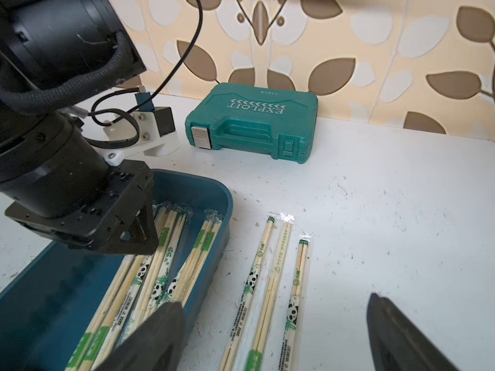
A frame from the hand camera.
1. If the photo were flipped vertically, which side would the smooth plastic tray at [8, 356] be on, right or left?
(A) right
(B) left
B
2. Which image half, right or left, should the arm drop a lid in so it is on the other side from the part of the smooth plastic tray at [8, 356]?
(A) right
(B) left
A
